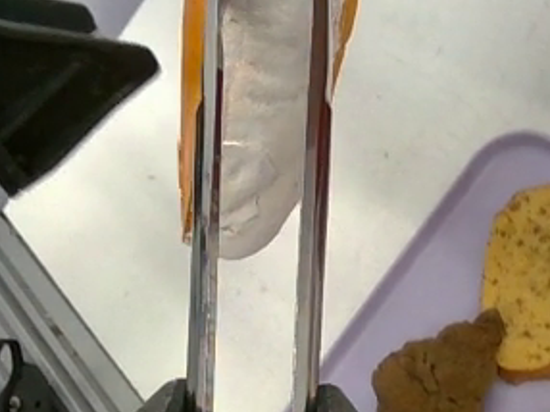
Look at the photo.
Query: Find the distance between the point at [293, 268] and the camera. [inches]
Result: 21.7 in
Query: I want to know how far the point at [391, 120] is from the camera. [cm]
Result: 55.0 cm
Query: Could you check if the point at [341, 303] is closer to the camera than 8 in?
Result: No
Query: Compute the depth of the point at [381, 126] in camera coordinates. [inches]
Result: 21.8 in
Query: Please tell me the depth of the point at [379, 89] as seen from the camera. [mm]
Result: 566 mm
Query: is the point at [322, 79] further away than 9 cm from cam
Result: Yes
